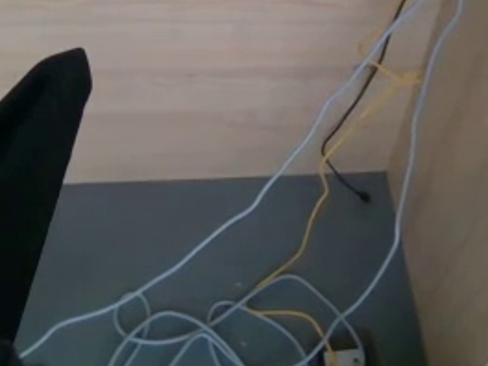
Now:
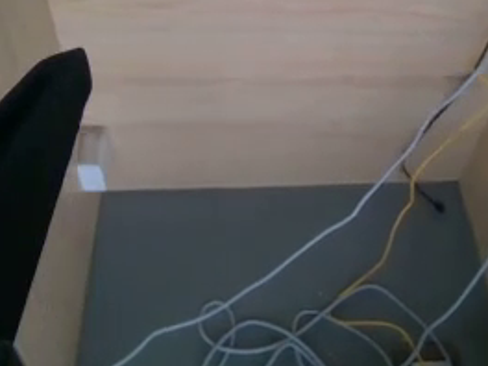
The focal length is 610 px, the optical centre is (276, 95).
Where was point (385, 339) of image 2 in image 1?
[298, 328]
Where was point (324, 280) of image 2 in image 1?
[241, 270]
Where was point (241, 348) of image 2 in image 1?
[153, 339]
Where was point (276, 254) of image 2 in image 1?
[194, 245]
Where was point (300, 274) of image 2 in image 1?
[217, 265]
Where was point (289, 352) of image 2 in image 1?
[201, 342]
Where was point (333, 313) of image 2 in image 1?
[249, 303]
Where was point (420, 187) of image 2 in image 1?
[342, 178]
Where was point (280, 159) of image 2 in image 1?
[200, 152]
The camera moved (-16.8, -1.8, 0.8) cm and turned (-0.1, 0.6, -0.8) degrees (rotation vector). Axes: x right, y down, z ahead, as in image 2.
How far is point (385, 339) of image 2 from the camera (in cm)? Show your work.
Same point in image 1: (298, 328)
Lens distortion: small
Without the rotation = (298, 328) rotated by (0.1, -0.6, 0.8) degrees = (288, 327)
Disparity in x = 288 - 385 = -97 px
Pixels from centre = 288 - 276 = 12 px
Depth = (focal length * move right - pixels from centre * move ahead) / disparity = (610 * (-16.8) - 12 * 0.8) / (-97) = (-10248 - 9.6) / (-97) = -10257.6 / (-97) = 105.7 cm
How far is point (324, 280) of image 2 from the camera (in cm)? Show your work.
Same point in image 1: (241, 270)
Lens distortion: small
Without the rotation = (241, 270) rotated by (0.1, -0.6, 0.8) degrees = (232, 268)
Disparity in x = 232 - 324 = -92 px
Pixels from centre = 232 - 276 = -44 px
Depth = (focal length * move right - pixels from centre * move ahead) / disparity = (610 * (-16.8) - (-44) * 0.8) / (-92) = (-10248 - (-35.2)) / (-92) = -10212.8 / (-92) = 111.0 cm
